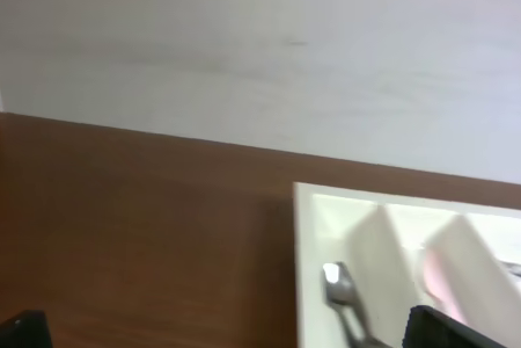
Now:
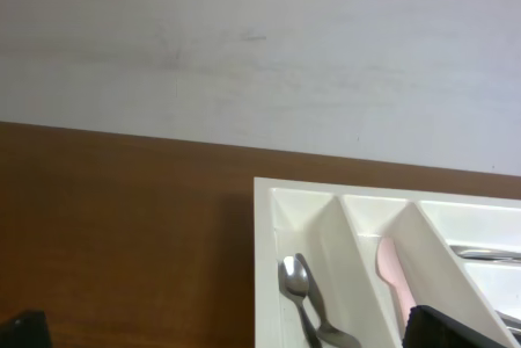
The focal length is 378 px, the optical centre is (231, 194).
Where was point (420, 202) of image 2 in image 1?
[469, 215]
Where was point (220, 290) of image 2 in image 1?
[261, 294]
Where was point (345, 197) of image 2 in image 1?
[389, 207]
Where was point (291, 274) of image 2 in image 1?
[334, 282]
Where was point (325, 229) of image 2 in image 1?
[368, 238]
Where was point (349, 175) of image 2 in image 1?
[390, 184]
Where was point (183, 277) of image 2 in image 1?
[224, 280]
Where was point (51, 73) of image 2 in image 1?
[97, 73]
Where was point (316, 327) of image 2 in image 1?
[360, 338]
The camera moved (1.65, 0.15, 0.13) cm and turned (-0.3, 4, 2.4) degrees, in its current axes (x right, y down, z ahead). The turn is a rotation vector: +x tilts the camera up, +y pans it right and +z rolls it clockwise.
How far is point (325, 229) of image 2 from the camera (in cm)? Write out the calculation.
Same point in image 1: (368, 238)
Lens distortion: small
Without the rotation = (368, 238) rotated by (0.3, -4, -2.4) degrees = (340, 230)
Shift in x = 340 - 325 = 15 px
Pixels from centre = 340 - 231 = 109 px
Depth = (focal length * move right - pixels from centre * move ahead) / shift = (378 * 1.65 - 109 * 0.13) / 15 = (623.7 - 14.17) / 15 = 609.53 / 15 = 40.6 cm
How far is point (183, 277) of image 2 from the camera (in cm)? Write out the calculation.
Same point in image 1: (224, 280)
Lens distortion: small
Without the rotation = (224, 280) rotated by (0.3, -4, -2.4) degrees = (201, 279)
Shift in x = 201 - 183 = 18 px
Pixels from centre = 201 - 231 = -30 px
Depth = (focal length * move right - pixels from centre * move ahead) / shift = (378 * 1.65 - (-30) * 0.13) / 18 = (623.7 - (-3.9)) / 18 = 627.6 / 18 = 34.9 cm
